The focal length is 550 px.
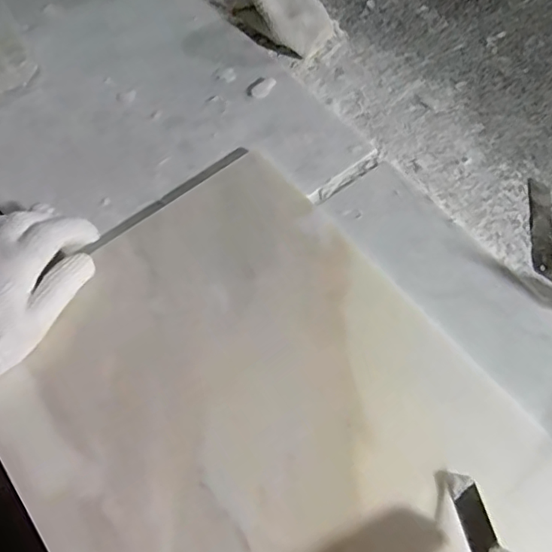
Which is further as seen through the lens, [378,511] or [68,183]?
[68,183]

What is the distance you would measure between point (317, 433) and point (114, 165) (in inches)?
11.96

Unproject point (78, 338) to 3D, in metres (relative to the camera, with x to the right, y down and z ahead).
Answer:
(-0.153, 0.049, 0.433)

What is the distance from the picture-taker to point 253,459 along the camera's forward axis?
384 mm

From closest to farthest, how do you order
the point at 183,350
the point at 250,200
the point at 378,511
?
the point at 378,511 → the point at 183,350 → the point at 250,200

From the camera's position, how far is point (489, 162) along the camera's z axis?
19.81 inches

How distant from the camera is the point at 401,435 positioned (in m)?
0.383

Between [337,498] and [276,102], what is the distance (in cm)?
36.2

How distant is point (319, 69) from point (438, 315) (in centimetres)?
29.1

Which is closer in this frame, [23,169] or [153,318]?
[153,318]

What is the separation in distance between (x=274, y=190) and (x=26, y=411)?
0.259 meters

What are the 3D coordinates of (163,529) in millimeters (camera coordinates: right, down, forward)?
(-74, 167, 368)

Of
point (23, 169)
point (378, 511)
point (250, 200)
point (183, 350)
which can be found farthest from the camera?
point (23, 169)

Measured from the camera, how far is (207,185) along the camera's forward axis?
48.9 centimetres

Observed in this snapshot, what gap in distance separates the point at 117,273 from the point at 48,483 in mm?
165

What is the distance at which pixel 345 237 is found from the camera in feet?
1.506

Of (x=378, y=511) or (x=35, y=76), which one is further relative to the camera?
(x=35, y=76)

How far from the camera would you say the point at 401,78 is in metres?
0.555

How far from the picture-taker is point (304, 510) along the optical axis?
0.367 meters

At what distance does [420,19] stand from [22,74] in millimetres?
418

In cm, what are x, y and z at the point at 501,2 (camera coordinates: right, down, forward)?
(25.0, -30.2, 60.2)

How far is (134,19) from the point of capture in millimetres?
597

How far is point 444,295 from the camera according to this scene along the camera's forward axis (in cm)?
44.1
